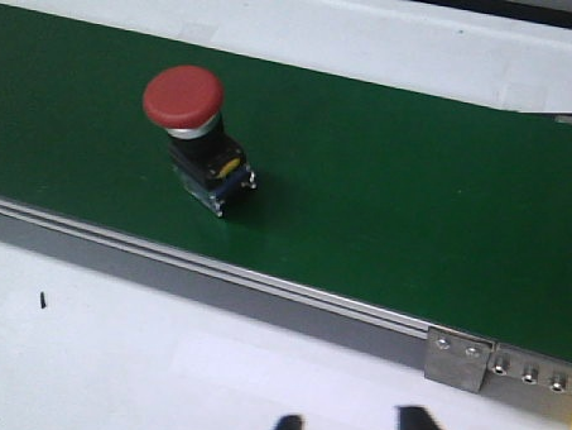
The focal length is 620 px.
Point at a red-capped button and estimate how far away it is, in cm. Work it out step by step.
Location: (182, 98)
Opposite edges: (143, 97), (222, 97)
Span in the image = 222 - 143 = 79 px
Physical span ≈ 3.7 cm
Distance = focal length × physical span / span in the image = 620 × 3.7 / 79 = 29.0 cm
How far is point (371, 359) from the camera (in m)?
0.388
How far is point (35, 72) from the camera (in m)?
0.423
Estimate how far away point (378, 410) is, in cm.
37.3
